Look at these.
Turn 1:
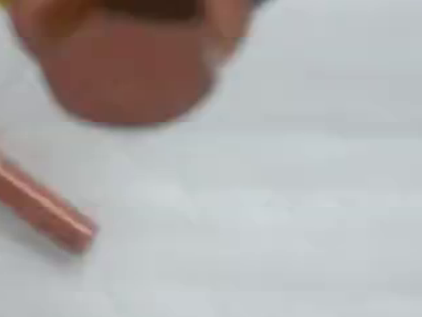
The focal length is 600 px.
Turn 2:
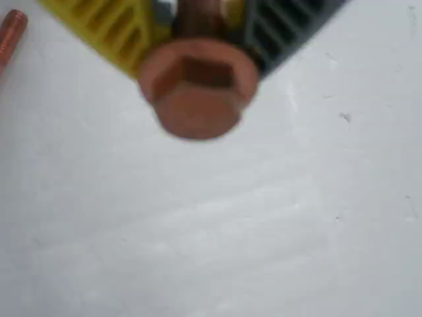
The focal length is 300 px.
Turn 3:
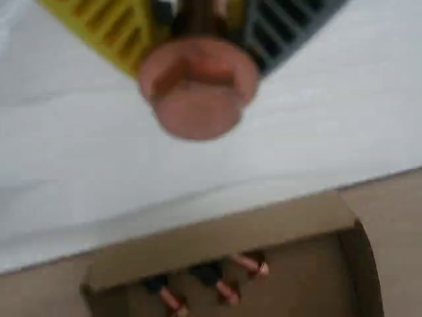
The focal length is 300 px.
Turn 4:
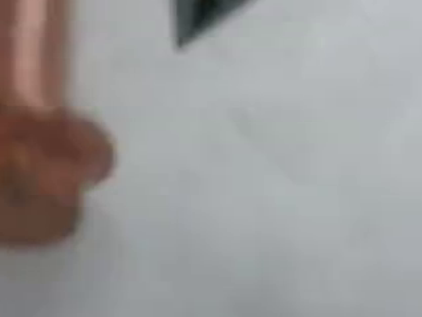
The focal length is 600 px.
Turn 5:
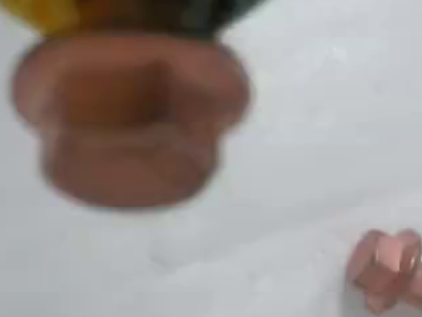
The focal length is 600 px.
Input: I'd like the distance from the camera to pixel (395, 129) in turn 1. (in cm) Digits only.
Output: 26.7
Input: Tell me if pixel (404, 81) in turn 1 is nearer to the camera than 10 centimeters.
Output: No.
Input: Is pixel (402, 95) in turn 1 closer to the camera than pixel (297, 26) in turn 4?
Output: No.
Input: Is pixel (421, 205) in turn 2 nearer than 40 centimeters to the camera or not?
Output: Yes.
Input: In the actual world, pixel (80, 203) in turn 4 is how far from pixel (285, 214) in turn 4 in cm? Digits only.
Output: 5.4
